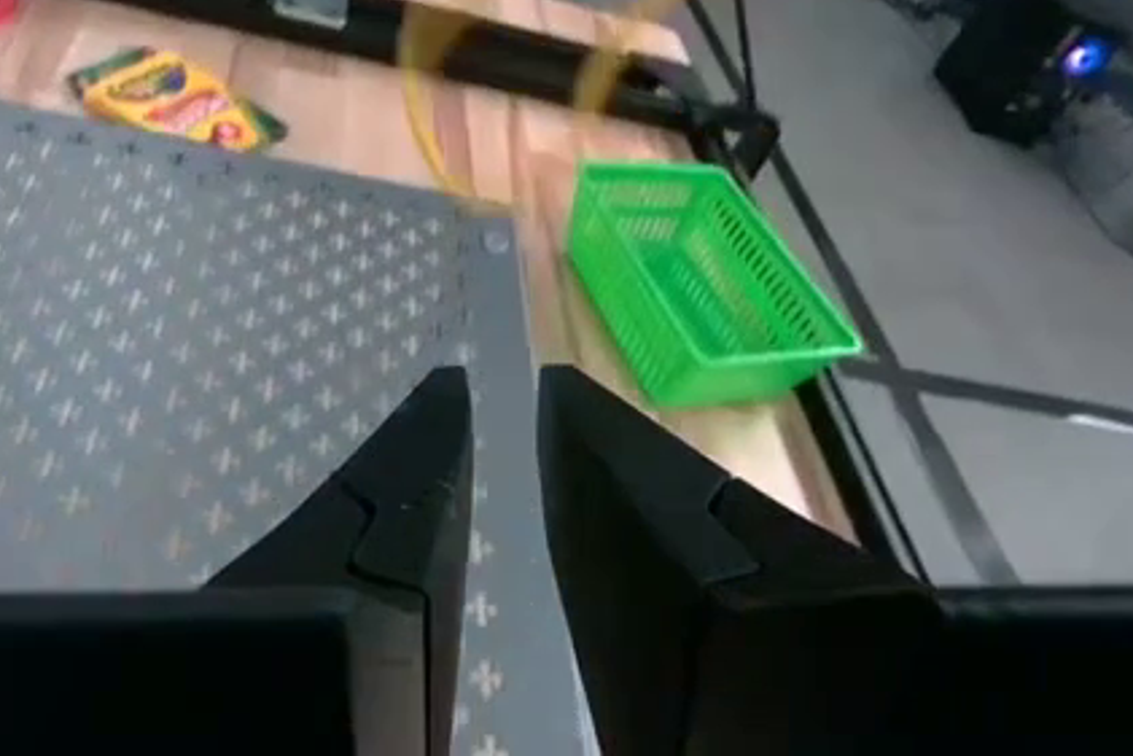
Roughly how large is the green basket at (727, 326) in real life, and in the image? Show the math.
True span ≈ 15.6 cm
Edges: (636, 164), (770, 397)
Apparent span = √((770 - 636)² + (397 - 164)²) = 269 px
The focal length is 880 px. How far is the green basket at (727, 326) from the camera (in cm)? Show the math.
Distance = focal length · true span / apparent span = 880 · 15.6 / 269 = 51.0 cm
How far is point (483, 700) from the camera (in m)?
0.189
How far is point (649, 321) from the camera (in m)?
0.451
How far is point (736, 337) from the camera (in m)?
0.520
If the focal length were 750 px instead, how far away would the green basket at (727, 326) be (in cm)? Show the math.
Distance = focal length · true span / apparent span = 750 · 15.6 / 269 = 43.5 cm
